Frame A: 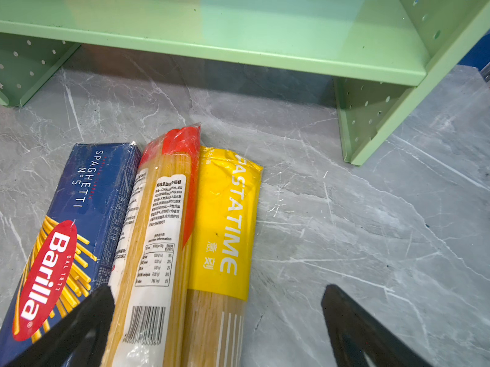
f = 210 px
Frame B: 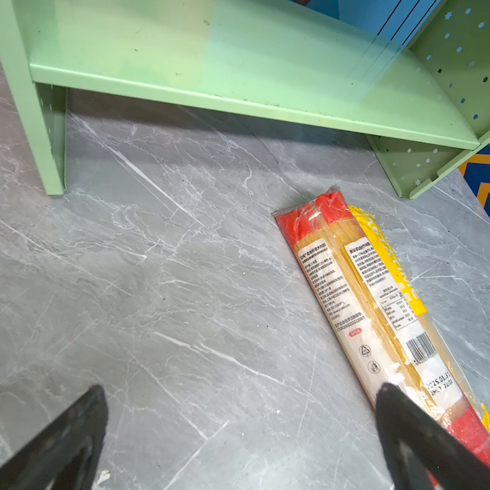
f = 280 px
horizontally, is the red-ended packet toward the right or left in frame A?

Left

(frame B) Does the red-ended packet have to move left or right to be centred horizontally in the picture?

Left

